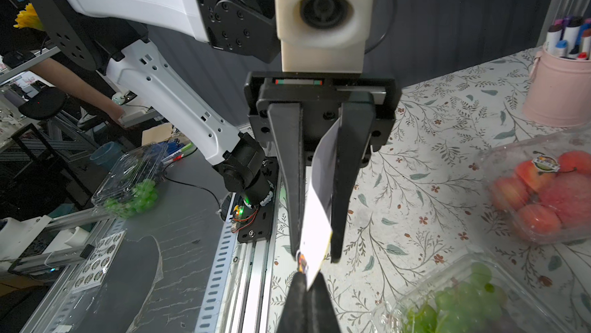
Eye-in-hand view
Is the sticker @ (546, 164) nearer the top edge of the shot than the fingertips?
yes
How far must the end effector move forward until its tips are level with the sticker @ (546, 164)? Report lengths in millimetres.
188 millimetres
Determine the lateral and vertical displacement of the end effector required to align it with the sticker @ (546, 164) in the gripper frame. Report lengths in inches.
12 inches to the right, 2 inches down
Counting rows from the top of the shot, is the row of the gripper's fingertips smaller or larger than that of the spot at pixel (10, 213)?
larger
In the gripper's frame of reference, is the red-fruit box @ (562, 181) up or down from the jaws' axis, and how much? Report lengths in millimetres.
60 millimetres down
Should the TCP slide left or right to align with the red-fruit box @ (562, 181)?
right
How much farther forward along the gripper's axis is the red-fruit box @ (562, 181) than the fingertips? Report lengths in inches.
7 inches
